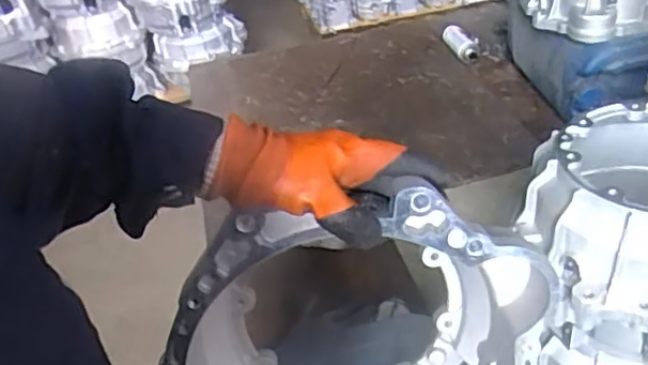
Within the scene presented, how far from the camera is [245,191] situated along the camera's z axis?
47.7 cm

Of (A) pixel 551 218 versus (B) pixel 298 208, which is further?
(A) pixel 551 218

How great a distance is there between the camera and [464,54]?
1.844 metres

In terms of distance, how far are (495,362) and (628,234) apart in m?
0.214

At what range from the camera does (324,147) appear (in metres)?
0.485

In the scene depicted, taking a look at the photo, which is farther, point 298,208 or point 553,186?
point 553,186

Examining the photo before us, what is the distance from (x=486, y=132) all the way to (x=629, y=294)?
34.39 inches

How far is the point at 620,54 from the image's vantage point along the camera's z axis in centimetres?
131.2

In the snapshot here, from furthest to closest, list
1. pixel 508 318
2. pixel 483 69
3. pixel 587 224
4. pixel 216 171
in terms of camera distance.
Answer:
pixel 483 69, pixel 587 224, pixel 508 318, pixel 216 171

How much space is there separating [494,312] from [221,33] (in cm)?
209.6

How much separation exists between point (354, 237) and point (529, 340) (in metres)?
0.195

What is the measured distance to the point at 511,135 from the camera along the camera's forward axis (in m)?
1.484

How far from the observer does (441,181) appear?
0.514 m

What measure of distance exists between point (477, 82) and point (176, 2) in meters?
1.211

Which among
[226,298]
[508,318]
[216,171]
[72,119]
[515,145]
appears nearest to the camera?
[72,119]

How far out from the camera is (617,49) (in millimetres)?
1320

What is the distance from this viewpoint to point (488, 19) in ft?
6.824

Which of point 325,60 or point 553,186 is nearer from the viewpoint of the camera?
point 553,186

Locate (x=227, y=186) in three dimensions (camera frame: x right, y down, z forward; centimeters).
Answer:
(-7.0, 0.3, 48.0)

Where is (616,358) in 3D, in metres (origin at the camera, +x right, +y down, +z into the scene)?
(0.396, 0.238, 0.847)

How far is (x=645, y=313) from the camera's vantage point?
27.57 inches

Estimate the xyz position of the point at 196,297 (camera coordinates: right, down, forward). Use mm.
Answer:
(-102, 93, 529)

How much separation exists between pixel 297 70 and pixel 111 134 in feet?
5.079
